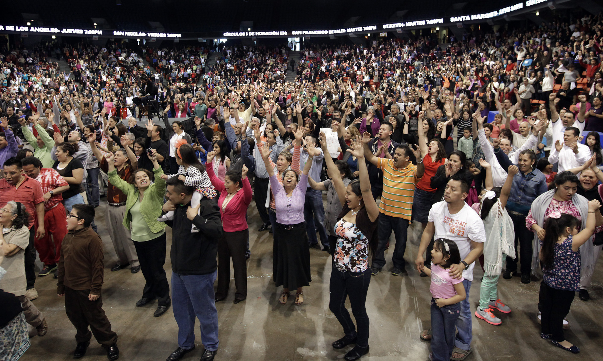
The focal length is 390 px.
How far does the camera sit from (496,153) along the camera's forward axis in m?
4.75

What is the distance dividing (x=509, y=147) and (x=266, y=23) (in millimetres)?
32979

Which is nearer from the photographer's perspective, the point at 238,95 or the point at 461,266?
the point at 461,266

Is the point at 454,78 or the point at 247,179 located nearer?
the point at 247,179

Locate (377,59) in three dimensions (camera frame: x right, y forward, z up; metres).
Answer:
(5.28, 26.91, 8.46)

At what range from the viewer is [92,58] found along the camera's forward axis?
2750cm

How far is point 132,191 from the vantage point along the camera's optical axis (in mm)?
4441

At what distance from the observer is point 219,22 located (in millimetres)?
34656

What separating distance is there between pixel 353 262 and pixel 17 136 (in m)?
9.77

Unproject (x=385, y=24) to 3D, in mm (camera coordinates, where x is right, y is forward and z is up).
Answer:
(6397, 29359, 11865)

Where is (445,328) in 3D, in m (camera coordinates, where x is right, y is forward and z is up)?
(1.19, 3.19, -1.23)

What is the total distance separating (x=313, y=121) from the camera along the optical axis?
975cm

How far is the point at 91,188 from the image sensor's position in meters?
7.86

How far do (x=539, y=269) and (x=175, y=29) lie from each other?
3528 cm

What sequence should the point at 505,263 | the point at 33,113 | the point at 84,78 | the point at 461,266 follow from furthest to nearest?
the point at 84,78
the point at 33,113
the point at 505,263
the point at 461,266

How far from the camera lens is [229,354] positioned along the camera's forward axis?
362cm

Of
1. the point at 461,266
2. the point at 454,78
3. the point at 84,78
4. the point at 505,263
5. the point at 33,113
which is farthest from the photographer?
the point at 84,78

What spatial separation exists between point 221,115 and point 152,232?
245 inches

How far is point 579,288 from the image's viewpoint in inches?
147

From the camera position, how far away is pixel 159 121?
10.5m

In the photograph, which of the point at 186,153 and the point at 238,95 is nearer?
the point at 186,153

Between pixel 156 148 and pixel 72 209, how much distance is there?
10.1 feet

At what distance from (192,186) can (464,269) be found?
2.37 meters
